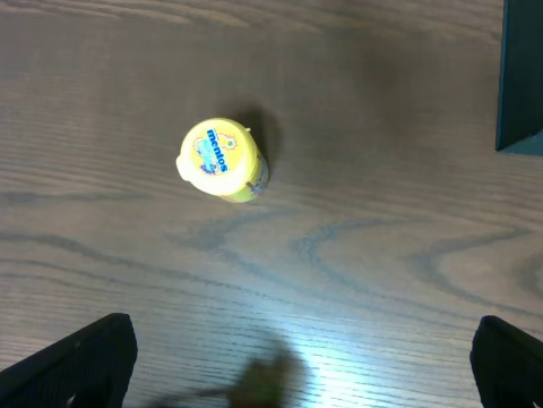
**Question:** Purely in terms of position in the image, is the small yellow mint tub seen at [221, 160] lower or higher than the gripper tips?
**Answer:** higher

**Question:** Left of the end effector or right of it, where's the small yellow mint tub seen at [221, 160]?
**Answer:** left

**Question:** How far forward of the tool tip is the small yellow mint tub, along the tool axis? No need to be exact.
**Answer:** 0.18 m

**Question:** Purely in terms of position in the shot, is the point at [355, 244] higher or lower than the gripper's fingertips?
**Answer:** higher

